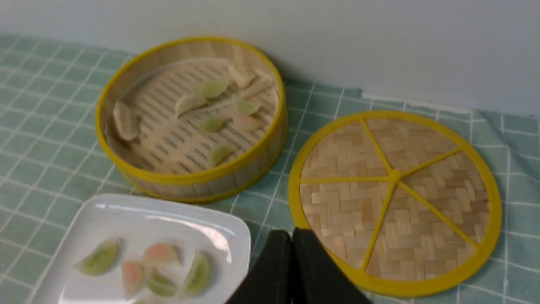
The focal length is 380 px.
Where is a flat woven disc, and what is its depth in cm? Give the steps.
Location: (337, 160)
Edges: (324, 126), (473, 275)
Apparent span = √((473 − 324)² + (275 − 126)²) = 211 px
Physical span ≈ 26.2 cm
Depth = focal length × physical span / apparent span = 380 × 26.2 / 211 = 47.2 cm
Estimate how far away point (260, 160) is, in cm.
50.2
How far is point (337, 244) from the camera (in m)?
0.454
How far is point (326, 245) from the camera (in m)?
0.457
